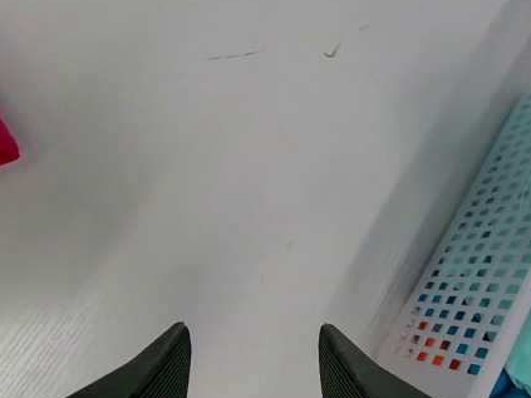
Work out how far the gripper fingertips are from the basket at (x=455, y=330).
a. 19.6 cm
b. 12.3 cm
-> a
